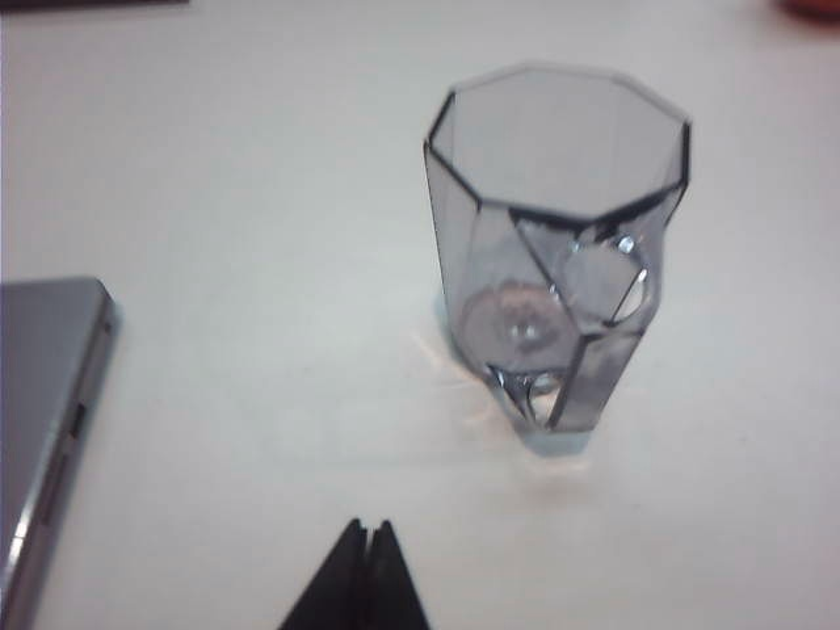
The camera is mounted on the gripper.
Q: Which direction and how far sideways to align the fingertips with the laptop at (57, 322)?
A. left: 14.4 cm B. right: 14.4 cm
A: A
Q: Along the line the hand is pointing, how far ahead of the fingertips does the laptop at (57, 322) lie?
A. 51.2 cm B. 13.9 cm C. 26.7 cm
A: B
